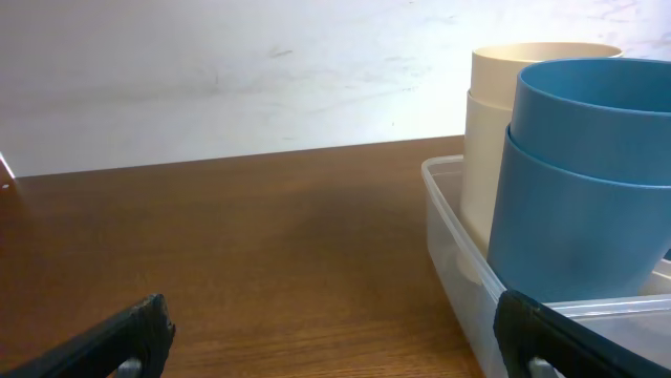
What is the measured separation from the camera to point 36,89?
1.815ft

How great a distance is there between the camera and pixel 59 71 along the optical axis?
543 millimetres

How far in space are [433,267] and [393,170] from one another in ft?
0.702

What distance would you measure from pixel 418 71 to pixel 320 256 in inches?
14.78

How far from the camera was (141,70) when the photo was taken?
0.549 m

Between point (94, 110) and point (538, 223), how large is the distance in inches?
26.44

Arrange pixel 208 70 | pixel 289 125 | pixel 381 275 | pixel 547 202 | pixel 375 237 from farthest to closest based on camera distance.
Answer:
pixel 289 125
pixel 208 70
pixel 375 237
pixel 381 275
pixel 547 202

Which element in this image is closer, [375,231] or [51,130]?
[375,231]

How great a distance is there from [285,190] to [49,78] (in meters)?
0.433

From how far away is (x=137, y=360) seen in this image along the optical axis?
0.081 metres

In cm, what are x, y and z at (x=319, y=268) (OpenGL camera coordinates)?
(-1.9, -8.2, -35.7)

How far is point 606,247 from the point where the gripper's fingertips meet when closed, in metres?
0.141

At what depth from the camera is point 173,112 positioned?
585 millimetres

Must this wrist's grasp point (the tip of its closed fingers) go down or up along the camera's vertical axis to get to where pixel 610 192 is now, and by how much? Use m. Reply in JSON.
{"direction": "up", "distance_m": 0.032}

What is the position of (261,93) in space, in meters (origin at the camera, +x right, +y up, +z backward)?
(-0.128, 0.163, -0.579)

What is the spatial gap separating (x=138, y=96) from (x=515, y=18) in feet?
2.079

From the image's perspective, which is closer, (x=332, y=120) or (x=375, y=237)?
(x=375, y=237)

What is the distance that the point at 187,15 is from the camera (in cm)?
51.5

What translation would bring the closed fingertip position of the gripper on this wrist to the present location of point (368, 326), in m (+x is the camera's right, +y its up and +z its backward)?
(0.028, -0.083, -0.196)

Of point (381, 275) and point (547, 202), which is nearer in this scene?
point (547, 202)

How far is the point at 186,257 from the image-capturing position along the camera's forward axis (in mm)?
388

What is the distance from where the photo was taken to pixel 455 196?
1.117 ft

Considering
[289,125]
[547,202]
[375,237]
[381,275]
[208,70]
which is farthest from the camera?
[289,125]

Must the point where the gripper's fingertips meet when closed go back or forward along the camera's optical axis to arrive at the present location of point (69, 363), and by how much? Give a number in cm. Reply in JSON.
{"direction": "back", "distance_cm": 3.5}

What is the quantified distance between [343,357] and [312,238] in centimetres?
15.5

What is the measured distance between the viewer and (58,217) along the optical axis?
48.8cm

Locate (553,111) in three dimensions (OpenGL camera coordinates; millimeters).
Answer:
(94, 34, -147)
